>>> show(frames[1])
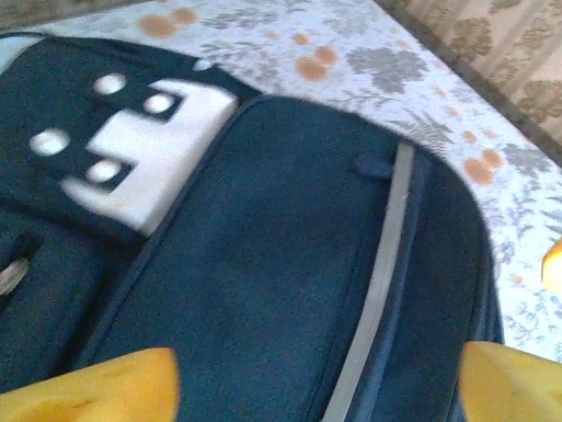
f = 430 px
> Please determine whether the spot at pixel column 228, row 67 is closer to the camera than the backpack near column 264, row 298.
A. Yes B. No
B.
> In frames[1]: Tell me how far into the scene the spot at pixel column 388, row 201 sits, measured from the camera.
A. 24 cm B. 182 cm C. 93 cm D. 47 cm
A.
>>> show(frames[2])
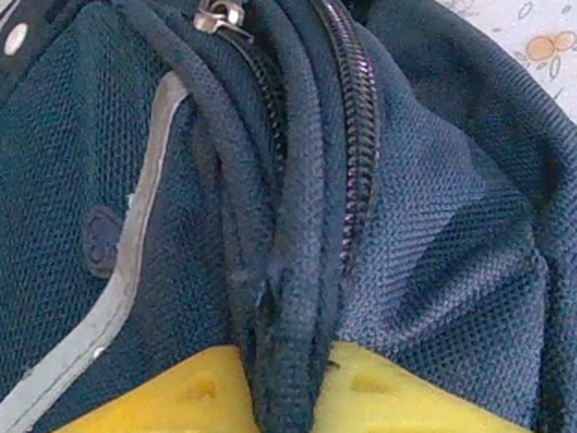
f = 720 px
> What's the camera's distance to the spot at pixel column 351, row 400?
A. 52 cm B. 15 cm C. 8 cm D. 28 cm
C.
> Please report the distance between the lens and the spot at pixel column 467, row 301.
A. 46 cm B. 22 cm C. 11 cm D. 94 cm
C.
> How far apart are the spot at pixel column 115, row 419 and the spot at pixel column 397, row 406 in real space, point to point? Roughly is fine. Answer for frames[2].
3 cm
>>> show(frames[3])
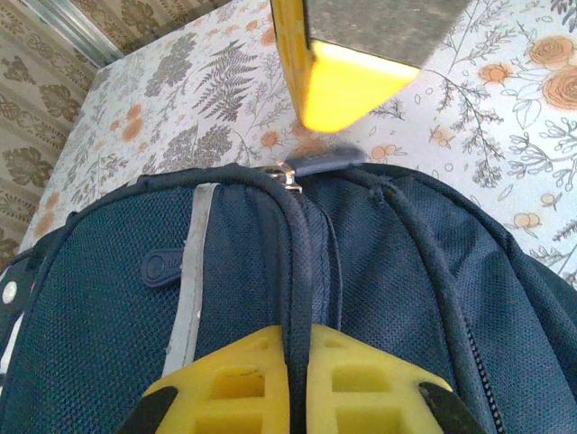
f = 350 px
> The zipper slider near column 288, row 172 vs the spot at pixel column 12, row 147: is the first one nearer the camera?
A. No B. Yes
B.
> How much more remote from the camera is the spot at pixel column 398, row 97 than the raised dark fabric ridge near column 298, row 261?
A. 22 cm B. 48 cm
A.
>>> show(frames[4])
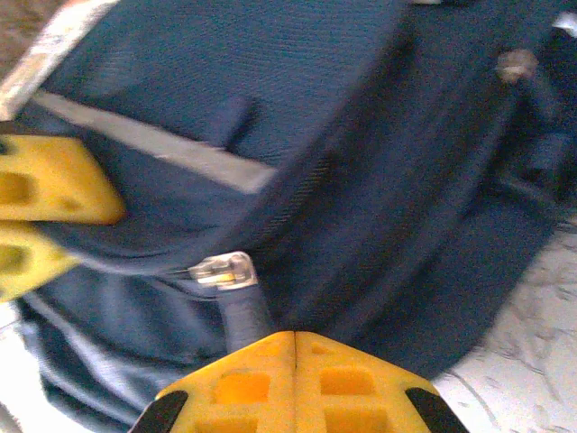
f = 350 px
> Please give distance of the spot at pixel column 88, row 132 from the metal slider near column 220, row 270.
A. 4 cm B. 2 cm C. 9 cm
C.
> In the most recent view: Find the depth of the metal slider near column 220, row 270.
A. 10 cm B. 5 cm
A.
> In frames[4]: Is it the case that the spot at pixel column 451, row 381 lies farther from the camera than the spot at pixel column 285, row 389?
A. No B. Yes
B.
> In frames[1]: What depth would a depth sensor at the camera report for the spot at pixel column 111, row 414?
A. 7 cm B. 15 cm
A.
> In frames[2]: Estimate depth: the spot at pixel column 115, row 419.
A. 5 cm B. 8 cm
B.
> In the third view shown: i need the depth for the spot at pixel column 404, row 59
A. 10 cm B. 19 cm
A.
